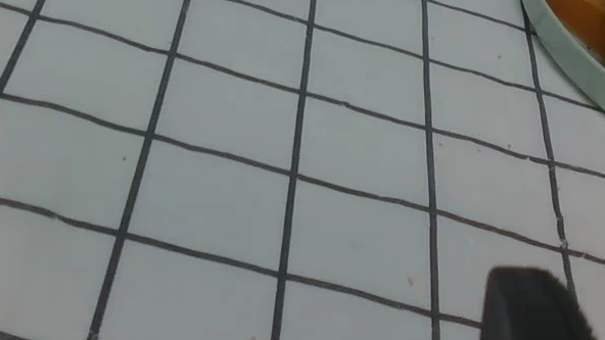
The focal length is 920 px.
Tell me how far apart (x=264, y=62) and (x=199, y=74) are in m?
0.026

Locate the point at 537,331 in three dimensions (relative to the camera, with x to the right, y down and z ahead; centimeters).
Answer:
(2.5, 1.7, 10.1)

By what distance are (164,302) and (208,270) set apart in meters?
0.017

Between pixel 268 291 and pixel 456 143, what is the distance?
102mm

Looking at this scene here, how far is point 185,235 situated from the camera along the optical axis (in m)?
0.262

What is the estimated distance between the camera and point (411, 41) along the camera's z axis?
356mm

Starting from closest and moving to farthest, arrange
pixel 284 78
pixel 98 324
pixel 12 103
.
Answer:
pixel 98 324, pixel 12 103, pixel 284 78

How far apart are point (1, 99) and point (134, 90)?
1.64 inches

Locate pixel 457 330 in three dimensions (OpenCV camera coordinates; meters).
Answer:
(0.045, 0.046, 0.272)

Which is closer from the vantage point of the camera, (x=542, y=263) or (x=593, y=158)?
(x=542, y=263)

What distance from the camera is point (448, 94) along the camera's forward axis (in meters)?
0.343

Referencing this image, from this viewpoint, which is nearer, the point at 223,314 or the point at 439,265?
the point at 223,314

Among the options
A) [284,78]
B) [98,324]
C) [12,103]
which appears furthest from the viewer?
[284,78]

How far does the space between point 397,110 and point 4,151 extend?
0.449ft

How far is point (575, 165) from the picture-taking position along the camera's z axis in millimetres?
338

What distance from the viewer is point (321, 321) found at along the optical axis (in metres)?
0.259

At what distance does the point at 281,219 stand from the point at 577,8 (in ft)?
0.596

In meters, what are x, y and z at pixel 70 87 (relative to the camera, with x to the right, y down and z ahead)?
(-0.072, -0.026, 0.284)

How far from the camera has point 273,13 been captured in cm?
34.0

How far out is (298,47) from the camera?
333 millimetres

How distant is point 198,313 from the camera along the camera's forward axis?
0.247 m

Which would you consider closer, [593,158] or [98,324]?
[98,324]

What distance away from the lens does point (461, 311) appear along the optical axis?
27.7 centimetres
